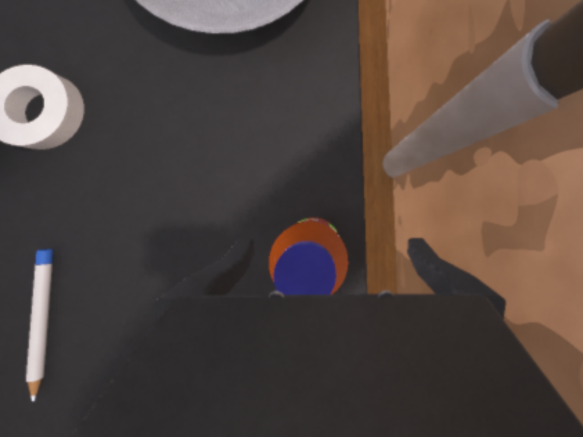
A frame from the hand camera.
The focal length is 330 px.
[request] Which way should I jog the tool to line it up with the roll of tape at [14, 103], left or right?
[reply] Left.
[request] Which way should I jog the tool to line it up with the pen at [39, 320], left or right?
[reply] Left.
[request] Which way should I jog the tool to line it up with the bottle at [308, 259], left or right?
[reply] Left.
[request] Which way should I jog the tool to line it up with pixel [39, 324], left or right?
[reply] Left.
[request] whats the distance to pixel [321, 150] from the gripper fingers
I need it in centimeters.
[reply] Around 14.6cm.
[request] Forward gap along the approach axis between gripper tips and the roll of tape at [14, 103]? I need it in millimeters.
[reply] Around 141mm.
